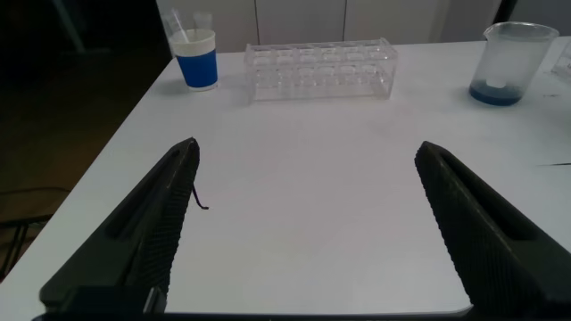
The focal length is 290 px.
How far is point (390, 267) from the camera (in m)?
0.258
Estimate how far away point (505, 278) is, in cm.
7.0
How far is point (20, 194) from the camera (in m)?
1.470
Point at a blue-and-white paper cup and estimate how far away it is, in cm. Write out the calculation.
Pixel: (194, 53)
Endpoints: (191, 29), (195, 90)
Apparent size = √((195 − 191)² + (90 − 29)²) = 61 px
Real size ≈ 10.7 cm
Depth = focal length × real size / apparent size = 290 × 10.7 / 61 = 50.9 cm
